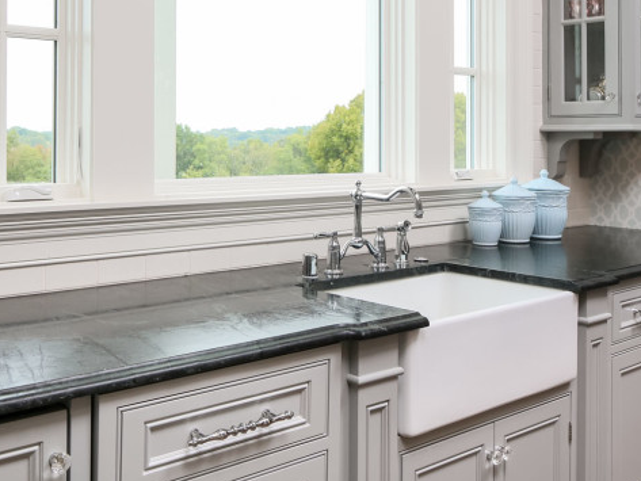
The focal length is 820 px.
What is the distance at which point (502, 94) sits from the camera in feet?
11.7

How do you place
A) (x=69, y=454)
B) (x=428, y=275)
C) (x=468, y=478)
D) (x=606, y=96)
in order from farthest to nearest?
(x=606, y=96), (x=428, y=275), (x=468, y=478), (x=69, y=454)

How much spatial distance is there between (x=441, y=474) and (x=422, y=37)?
172cm

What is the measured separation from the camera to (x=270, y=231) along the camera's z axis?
265cm

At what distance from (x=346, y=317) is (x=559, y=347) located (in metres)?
0.79

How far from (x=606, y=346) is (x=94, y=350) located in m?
1.69

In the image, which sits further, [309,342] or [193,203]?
[193,203]

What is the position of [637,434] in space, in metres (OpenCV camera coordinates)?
(1.03, 0.63, 2.82)

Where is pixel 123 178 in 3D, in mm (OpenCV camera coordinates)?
(-546, -173, 2239)

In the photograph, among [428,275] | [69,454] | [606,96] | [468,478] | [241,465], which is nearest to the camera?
[69,454]

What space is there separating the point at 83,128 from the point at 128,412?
101 centimetres

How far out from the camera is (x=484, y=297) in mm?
2707

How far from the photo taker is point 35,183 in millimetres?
2159

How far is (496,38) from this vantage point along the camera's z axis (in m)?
3.56

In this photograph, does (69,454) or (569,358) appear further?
(569,358)

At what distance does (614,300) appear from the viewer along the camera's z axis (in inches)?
104

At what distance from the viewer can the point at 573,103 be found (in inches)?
142

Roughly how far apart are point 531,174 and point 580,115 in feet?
1.02

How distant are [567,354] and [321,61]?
1.35 meters

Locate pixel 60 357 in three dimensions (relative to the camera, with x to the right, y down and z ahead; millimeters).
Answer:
(-481, 216, 1485)

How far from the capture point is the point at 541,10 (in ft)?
12.0

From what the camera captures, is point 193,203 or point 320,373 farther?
point 193,203

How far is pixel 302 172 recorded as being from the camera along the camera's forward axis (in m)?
2.97
